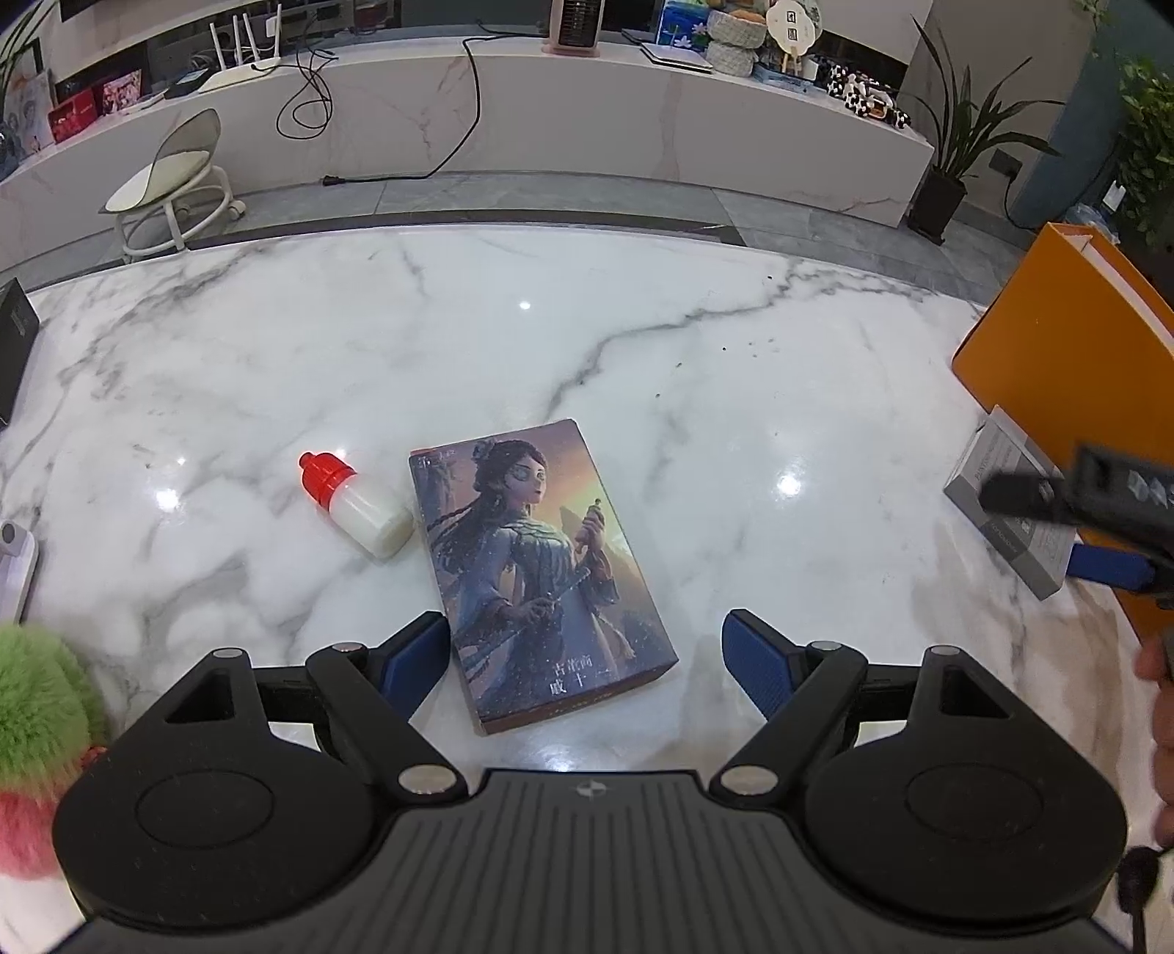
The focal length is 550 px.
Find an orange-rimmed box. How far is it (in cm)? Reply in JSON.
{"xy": [1057, 382], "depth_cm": 21.7}
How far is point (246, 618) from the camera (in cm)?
15.5
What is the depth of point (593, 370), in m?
0.23
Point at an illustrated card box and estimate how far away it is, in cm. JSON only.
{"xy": [556, 624], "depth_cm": 14.6}
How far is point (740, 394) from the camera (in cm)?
23.8
